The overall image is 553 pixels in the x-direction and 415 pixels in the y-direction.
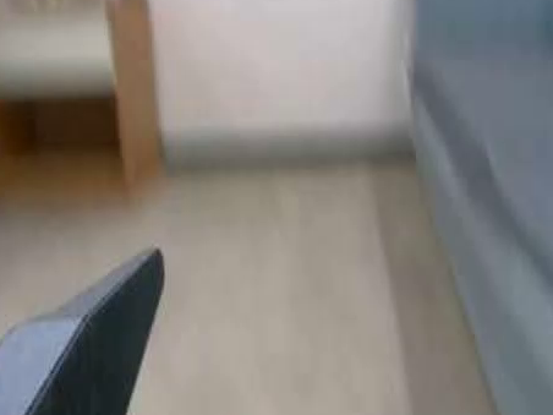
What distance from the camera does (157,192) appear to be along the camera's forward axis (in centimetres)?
181.2

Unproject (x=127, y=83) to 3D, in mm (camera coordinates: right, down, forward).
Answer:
(-403, -258, 1725)

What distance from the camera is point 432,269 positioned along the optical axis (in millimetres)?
1270

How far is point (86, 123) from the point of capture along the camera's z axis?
6.486 feet

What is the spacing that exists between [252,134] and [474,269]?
124.9 centimetres

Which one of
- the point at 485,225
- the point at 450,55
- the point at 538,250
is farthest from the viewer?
the point at 450,55

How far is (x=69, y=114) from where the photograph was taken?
1978mm

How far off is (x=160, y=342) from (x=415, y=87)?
72.3 centimetres

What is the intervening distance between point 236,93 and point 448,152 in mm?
1058

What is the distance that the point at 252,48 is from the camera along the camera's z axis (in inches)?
76.15

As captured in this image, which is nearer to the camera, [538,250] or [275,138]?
[538,250]

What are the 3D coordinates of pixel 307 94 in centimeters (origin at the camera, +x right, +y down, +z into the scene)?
(10.6, -27.4, 195.4)

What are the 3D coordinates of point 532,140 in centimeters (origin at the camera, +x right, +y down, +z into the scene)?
(35.2, -6.9, 78.6)

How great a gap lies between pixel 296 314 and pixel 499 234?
0.542 metres

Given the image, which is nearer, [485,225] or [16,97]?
[485,225]

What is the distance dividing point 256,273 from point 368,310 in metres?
0.285

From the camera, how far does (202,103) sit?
1.990 metres

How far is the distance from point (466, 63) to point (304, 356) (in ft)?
2.082

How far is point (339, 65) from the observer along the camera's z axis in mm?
1922

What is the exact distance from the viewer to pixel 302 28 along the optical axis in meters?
1.905

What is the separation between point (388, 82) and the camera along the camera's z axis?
1.921 metres

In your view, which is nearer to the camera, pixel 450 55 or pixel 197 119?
pixel 450 55

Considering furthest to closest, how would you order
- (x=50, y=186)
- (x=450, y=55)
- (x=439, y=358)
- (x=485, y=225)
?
(x=50, y=186), (x=450, y=55), (x=439, y=358), (x=485, y=225)
